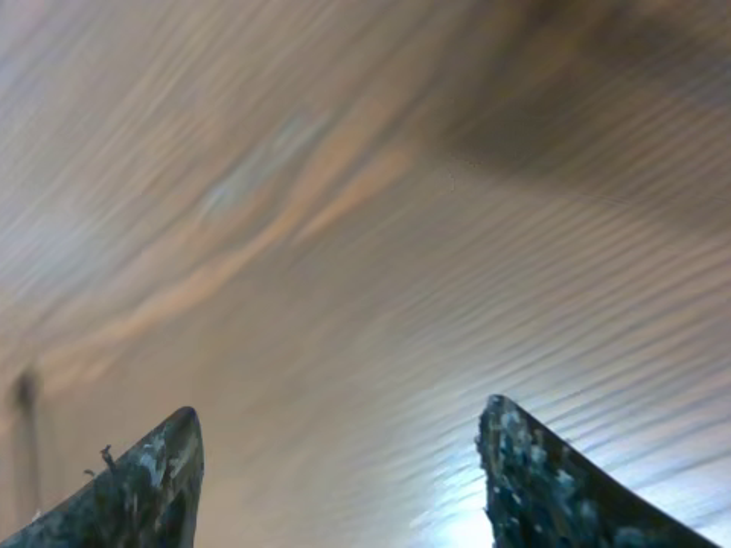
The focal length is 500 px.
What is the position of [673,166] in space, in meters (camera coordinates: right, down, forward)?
(0.105, -0.037, 0.176)

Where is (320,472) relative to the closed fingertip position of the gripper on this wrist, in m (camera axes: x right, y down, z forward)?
(-0.015, 0.061, 0.142)

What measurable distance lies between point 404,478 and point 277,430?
0.221 feet

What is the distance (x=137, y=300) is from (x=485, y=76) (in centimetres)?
22.0

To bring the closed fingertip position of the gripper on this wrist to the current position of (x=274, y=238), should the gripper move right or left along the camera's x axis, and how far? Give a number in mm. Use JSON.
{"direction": "left", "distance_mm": 38}

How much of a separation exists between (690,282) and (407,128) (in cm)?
12.0

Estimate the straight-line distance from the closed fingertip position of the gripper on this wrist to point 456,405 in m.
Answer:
0.124

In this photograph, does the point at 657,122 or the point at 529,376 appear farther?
the point at 529,376

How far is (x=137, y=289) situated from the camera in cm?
28.1

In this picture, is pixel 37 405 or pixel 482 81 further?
pixel 37 405

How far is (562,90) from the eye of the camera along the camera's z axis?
0.617 feet

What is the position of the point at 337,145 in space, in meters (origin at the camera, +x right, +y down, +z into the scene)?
(-0.013, -0.059, 0.226)

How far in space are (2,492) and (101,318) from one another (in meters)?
0.179

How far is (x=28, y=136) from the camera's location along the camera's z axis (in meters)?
0.317

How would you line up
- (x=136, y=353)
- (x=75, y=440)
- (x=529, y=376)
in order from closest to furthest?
(x=529, y=376) < (x=136, y=353) < (x=75, y=440)

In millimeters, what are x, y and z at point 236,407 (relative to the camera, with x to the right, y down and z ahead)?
(-68, 70, 255)

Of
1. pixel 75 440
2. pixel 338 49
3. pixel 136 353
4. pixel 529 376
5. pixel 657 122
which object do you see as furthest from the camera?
pixel 75 440

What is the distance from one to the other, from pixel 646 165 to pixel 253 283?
0.175 m

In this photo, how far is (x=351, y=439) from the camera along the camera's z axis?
22.9 cm

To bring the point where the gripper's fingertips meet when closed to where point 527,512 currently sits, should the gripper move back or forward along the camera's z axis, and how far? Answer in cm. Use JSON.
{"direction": "back", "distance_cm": 1.7}

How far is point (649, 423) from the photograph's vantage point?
181 millimetres

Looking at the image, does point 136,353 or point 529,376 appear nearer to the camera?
point 529,376

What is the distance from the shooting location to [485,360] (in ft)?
0.668

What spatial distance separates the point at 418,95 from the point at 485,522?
0.180m

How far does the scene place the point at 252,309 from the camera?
0.249 metres

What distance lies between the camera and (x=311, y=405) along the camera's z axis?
23.7 centimetres

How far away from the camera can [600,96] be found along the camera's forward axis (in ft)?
0.601
